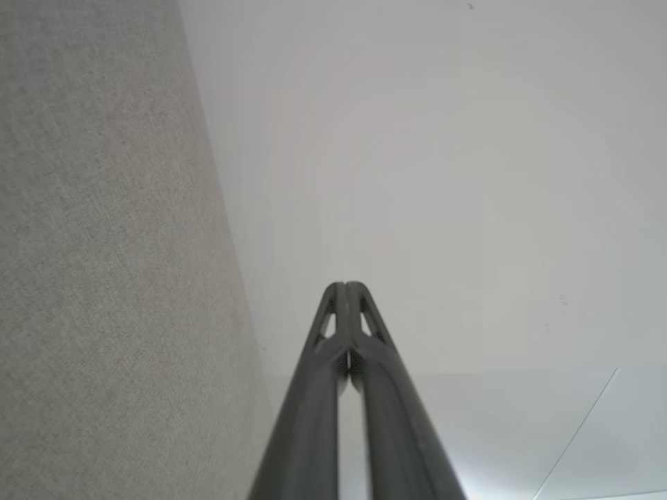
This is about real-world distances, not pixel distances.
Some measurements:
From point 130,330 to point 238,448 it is 270mm.
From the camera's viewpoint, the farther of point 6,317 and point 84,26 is point 84,26.
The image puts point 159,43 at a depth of 239mm.
